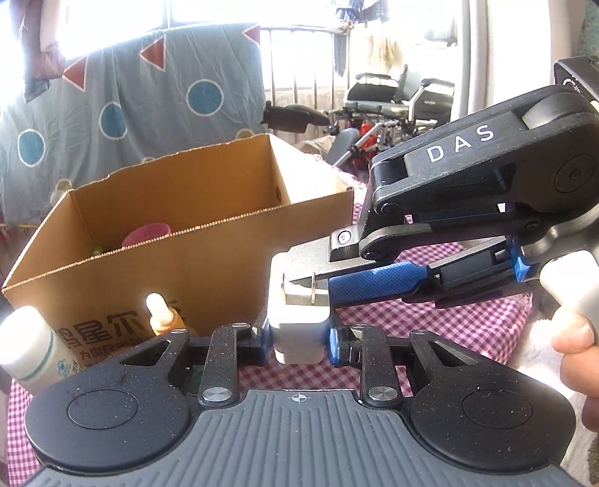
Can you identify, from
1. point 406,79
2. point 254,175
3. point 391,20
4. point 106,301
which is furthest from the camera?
point 406,79

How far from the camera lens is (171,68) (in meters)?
1.094

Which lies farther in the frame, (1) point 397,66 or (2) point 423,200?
(1) point 397,66

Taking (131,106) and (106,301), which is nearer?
(106,301)

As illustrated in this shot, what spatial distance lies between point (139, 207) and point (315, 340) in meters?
0.315

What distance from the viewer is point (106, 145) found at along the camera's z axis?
1.114m

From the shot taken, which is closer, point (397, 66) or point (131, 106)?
point (131, 106)

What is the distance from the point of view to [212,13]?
1.141 meters

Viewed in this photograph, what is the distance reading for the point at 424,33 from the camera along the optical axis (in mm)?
1185

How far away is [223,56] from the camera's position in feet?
3.873

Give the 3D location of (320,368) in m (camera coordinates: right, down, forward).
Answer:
(0.015, 0.091, 0.198)

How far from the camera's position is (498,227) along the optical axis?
0.254 ft

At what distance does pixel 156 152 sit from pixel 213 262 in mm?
1396

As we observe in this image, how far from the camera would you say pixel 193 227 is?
1.211 ft

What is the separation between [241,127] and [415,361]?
61.86 inches

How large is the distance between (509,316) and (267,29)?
166.6 centimetres

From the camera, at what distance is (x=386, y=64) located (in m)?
1.593

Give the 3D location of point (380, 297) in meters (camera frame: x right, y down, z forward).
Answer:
(0.039, 0.025, 0.132)

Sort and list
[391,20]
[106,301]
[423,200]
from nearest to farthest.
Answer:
[423,200], [106,301], [391,20]

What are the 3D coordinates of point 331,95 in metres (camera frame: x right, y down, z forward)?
(0.196, -0.976, 1.625)

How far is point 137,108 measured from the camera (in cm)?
111.4

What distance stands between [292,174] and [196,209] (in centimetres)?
14.7

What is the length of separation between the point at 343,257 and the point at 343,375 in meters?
0.127
